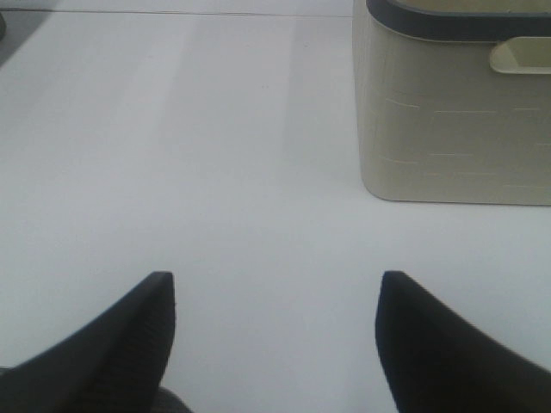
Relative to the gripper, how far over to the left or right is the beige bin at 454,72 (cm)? right: 12.5 cm
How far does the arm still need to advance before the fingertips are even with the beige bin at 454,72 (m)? around 0.199 m
